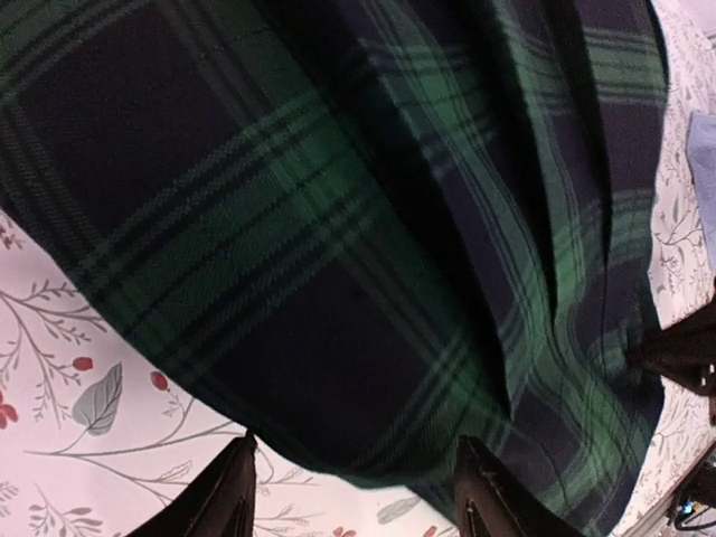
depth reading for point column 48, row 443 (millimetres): 106
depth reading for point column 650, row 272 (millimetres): 247
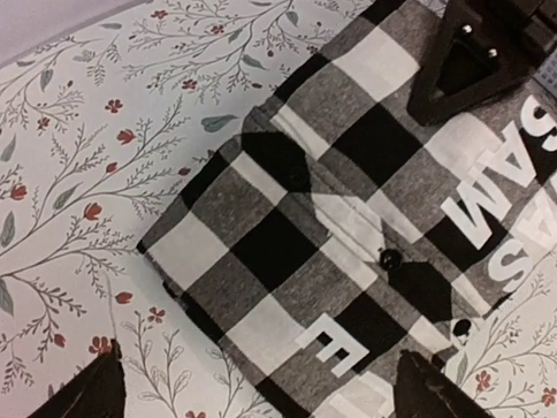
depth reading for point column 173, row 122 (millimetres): 326
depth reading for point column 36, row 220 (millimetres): 270
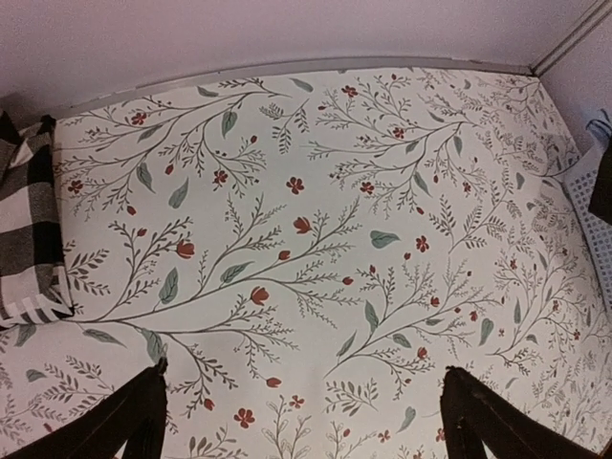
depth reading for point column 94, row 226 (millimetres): 250
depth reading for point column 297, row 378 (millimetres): 253
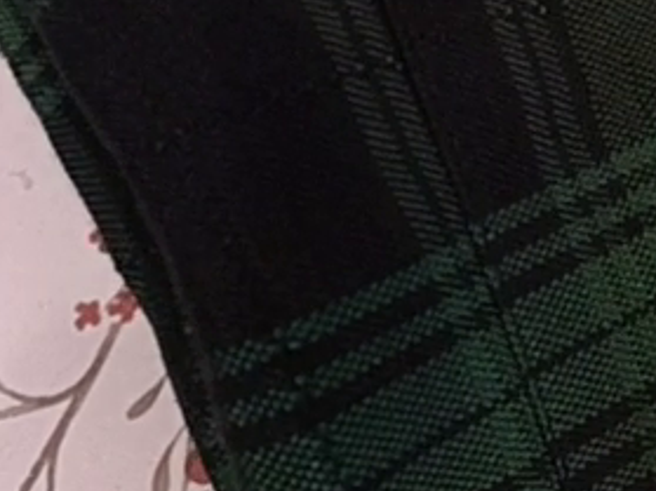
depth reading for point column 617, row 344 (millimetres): 89
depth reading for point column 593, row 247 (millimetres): 90
